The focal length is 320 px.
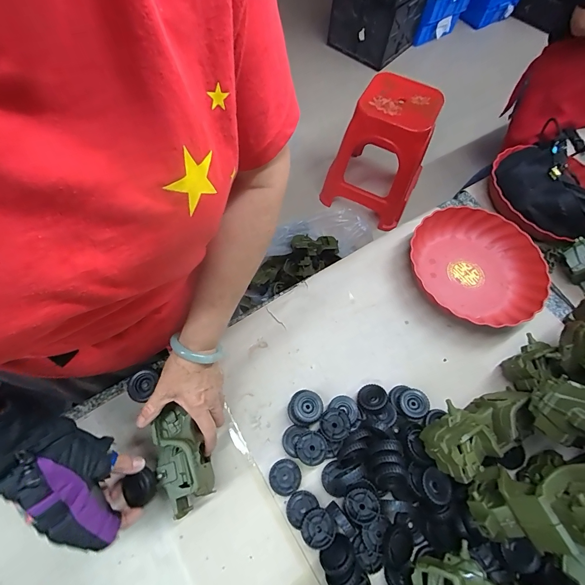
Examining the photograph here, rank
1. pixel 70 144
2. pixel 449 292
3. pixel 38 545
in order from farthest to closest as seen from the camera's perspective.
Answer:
1. pixel 449 292
2. pixel 38 545
3. pixel 70 144

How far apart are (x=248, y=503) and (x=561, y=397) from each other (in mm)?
426

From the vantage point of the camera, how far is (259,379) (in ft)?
1.70

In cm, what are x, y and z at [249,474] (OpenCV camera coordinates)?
(-6.1, 25.6, 45.6)

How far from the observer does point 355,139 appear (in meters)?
1.36

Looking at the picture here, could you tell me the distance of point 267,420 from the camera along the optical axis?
0.49 meters

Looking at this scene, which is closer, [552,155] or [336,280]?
[336,280]

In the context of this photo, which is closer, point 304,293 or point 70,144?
point 70,144

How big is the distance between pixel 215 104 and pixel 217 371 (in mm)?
330

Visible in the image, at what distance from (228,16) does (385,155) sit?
1724 mm

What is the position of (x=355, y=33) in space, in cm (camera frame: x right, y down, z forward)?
(44.1, -181.1, 226.6)

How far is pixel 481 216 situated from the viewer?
0.66m

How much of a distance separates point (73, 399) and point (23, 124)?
46.2 cm

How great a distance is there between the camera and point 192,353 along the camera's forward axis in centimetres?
39.4

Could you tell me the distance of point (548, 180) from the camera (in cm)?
63.1

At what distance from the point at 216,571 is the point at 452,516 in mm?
310

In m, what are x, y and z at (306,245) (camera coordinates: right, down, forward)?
(0.055, -0.182, 1.246)

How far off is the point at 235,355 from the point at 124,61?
17.04 inches

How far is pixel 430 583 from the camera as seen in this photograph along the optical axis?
14.36 inches

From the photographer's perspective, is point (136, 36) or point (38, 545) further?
point (38, 545)

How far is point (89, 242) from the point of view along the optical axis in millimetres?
181

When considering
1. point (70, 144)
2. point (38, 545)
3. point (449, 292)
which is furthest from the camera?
point (449, 292)

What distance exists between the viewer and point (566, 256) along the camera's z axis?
2.018 feet
